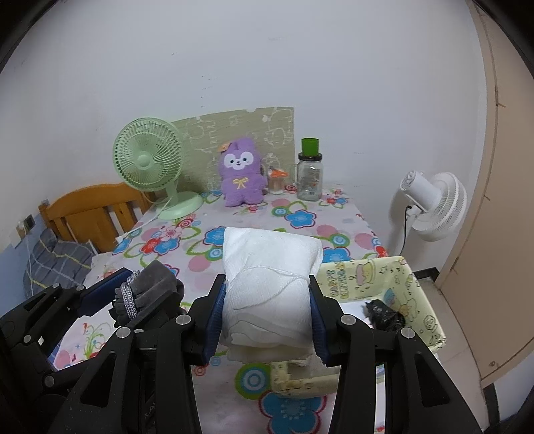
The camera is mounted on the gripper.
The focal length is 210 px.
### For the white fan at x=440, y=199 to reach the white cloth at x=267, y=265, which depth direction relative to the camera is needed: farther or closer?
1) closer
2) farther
1

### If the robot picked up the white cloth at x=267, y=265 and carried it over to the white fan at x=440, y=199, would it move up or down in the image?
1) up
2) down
1

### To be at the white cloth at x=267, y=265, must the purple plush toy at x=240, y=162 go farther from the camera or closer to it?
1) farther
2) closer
2

